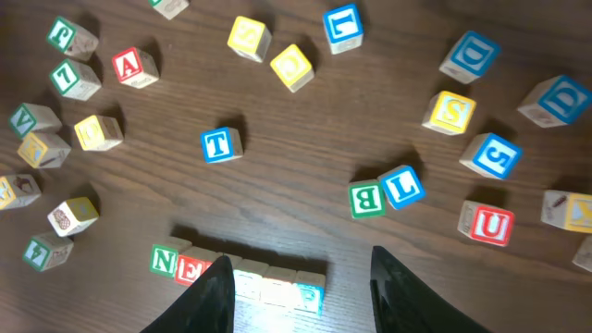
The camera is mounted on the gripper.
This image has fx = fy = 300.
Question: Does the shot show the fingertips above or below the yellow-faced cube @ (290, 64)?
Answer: Below.

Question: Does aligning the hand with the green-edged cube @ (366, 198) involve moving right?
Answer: Yes.

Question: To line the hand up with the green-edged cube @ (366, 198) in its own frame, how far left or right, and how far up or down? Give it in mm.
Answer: 66 to the right and 69 down

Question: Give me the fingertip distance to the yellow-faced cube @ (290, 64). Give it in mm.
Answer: 225

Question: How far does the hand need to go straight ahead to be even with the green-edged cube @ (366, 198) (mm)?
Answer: 164

